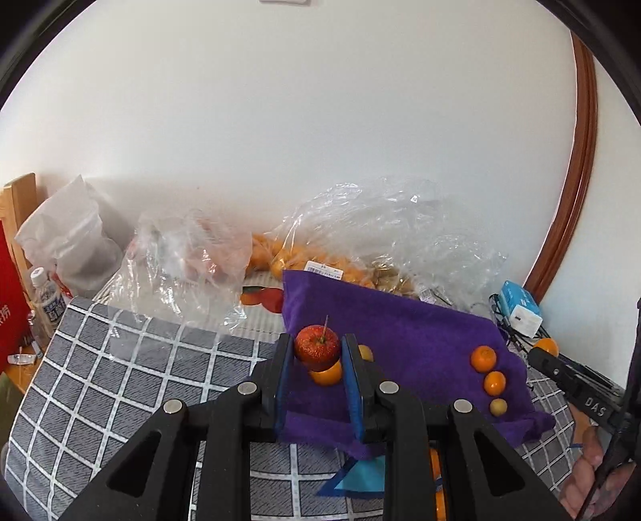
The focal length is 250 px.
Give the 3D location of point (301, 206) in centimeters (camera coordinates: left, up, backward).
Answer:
(2.4, 11.2, -37.3)

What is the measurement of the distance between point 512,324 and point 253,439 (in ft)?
1.86

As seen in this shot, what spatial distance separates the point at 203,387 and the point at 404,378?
21.6cm

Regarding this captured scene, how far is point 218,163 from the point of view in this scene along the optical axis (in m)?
0.37

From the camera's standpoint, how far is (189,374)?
203 mm

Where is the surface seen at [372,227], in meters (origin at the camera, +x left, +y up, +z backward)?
(-0.093, 0.086, -0.401)

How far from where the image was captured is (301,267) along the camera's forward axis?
0.37m

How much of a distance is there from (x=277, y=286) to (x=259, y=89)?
328 mm

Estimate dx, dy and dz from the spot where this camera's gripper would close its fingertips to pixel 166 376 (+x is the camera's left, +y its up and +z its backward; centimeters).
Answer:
(14.5, -6.0, -6.1)

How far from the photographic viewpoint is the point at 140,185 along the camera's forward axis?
14.63 inches

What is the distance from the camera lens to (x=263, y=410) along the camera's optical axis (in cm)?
7.0

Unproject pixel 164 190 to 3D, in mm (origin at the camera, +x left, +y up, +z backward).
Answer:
(290, 167, -385)

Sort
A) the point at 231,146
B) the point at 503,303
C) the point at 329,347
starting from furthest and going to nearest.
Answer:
the point at 503,303 > the point at 231,146 > the point at 329,347

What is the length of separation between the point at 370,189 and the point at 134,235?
1.124 ft

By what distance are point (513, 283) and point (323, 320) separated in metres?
0.54

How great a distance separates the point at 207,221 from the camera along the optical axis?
332mm

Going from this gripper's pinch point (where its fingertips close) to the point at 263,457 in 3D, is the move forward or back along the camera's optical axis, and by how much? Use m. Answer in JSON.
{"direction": "forward", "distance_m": 0.029}

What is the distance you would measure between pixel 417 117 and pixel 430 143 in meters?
0.05

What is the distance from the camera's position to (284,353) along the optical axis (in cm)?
9.8

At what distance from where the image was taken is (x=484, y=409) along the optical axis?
22.7cm

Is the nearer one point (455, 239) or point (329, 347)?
point (329, 347)

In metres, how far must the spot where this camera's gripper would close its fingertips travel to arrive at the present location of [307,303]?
0.16

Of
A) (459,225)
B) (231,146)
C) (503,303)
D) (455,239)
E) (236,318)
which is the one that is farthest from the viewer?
(503,303)

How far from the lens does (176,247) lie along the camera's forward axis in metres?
0.28

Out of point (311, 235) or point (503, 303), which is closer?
point (311, 235)

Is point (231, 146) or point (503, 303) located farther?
point (503, 303)

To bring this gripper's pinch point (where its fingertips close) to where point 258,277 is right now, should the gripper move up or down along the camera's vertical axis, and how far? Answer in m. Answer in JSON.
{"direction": "up", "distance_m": 0.036}
